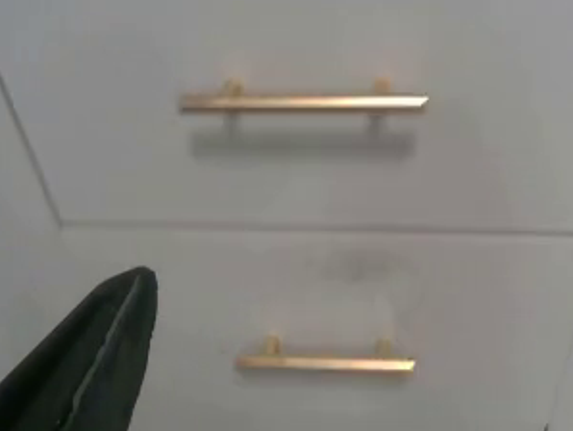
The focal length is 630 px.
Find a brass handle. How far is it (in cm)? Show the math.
Location: (229, 101)
Edge pixels: (181, 98), (427, 98)
Span in the image = 427 - 181 = 246 px
Real span ≈ 14.8 cm
Depth = focal length × real span / span in the image = 630 × 14.8 / 246 = 37.9 cm
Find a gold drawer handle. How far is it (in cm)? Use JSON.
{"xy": [383, 364], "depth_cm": 54.4}
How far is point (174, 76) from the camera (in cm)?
38.9
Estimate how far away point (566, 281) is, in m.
0.498
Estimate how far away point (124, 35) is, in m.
0.372
